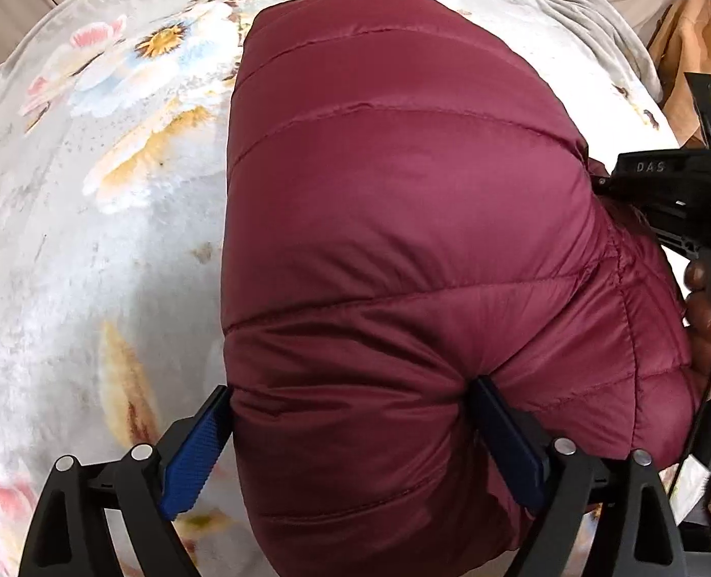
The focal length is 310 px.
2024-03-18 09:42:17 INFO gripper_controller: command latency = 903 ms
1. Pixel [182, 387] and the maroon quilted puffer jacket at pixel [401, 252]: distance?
5.1 inches
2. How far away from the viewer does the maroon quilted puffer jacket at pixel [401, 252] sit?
3.5 inches
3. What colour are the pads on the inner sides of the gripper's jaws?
The pads on the gripper's jaws are dark blue.
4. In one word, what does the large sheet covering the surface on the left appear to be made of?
Fabric
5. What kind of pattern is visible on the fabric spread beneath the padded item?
A floral print
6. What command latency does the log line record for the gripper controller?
903 ms
